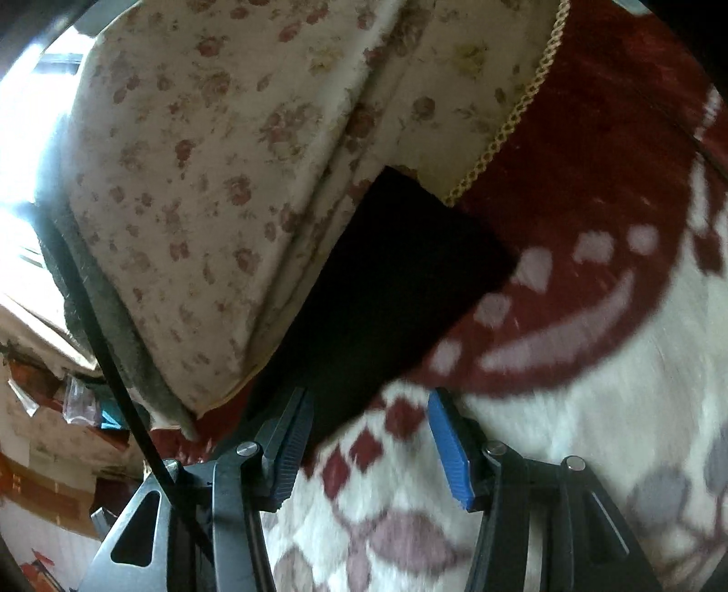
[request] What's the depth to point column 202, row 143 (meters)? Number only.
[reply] 0.186
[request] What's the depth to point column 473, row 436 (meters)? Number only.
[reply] 0.084
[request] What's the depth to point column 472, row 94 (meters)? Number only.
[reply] 0.115
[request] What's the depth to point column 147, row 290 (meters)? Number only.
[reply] 0.318
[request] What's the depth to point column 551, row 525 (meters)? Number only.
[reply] 0.049
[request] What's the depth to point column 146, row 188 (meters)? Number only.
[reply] 0.223
